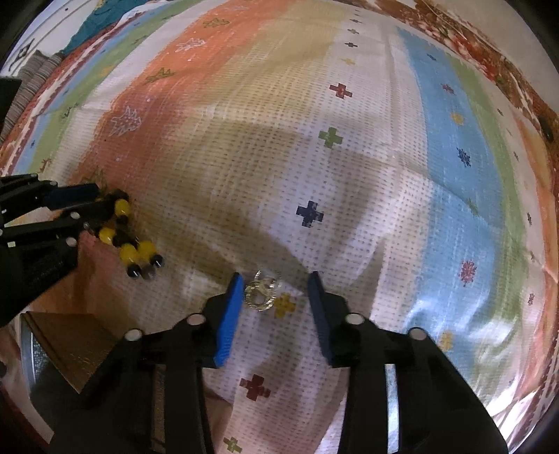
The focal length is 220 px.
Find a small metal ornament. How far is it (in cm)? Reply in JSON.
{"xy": [261, 287], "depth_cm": 11.8}
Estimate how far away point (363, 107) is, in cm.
14.8
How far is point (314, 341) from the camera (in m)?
0.110
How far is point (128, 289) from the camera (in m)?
0.117
